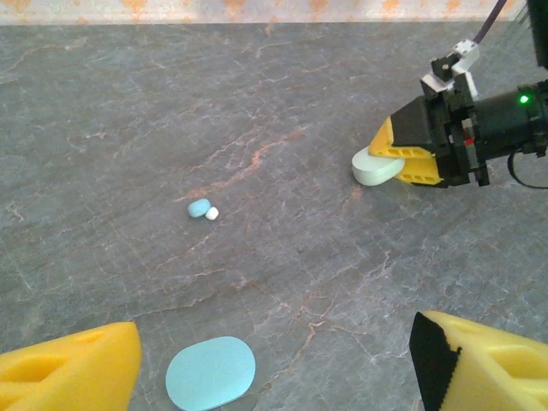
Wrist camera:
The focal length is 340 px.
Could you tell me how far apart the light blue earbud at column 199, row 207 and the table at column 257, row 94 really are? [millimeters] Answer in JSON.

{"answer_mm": 195}

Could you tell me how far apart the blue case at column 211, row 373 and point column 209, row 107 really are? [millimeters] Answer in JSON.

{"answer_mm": 292}

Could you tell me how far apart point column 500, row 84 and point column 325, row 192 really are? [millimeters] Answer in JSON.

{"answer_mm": 404}

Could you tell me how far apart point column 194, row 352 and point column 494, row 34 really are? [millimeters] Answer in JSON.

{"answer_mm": 764}

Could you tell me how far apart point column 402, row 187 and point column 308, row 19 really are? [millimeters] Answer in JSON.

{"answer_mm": 358}

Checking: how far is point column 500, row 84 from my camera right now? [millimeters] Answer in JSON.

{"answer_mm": 536}

